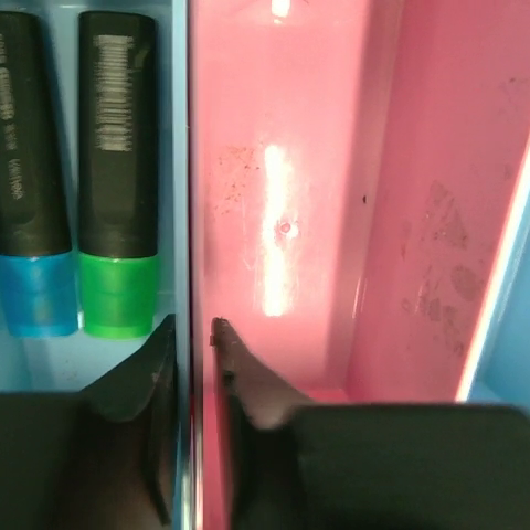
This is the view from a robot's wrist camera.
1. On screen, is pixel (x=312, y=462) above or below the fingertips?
below
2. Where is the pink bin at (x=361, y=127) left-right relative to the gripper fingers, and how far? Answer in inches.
2.3 in right
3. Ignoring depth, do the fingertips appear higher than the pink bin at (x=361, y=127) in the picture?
no
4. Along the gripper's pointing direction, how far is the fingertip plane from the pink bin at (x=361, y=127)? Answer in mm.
59 mm
